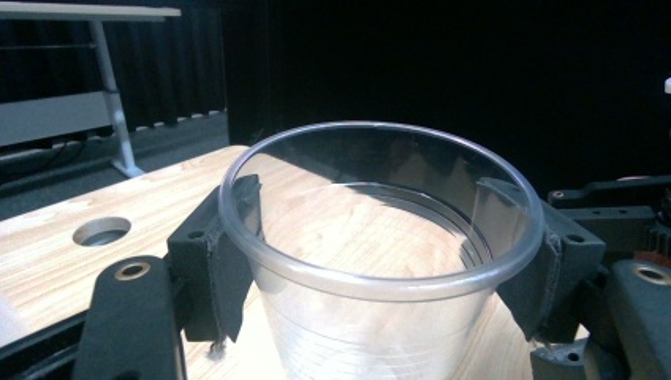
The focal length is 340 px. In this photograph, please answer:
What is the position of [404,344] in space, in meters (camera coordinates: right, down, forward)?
(0.014, 0.031, 0.069)

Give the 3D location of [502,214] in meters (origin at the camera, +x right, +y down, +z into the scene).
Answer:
(0.044, 0.006, 0.091)

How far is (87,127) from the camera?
1.469 meters

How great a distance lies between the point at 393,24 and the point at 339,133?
35.90 inches

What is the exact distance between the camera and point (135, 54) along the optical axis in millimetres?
1909

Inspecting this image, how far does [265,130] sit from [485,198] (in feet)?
4.617

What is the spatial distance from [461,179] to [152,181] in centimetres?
42.5

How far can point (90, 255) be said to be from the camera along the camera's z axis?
31.2 centimetres

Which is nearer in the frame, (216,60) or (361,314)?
(361,314)

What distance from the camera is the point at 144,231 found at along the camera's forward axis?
0.348 m

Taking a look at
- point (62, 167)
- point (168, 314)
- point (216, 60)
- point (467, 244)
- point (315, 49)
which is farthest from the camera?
point (216, 60)

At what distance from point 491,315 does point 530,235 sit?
10.19 inches

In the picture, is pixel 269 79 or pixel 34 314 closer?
pixel 34 314

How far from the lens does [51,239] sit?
326mm

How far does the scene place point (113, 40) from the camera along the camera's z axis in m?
1.804

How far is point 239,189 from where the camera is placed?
0.291 ft

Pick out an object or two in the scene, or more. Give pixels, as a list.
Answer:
- clear plastic cup (380, 285)

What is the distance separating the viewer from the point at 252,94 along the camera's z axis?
1403 mm
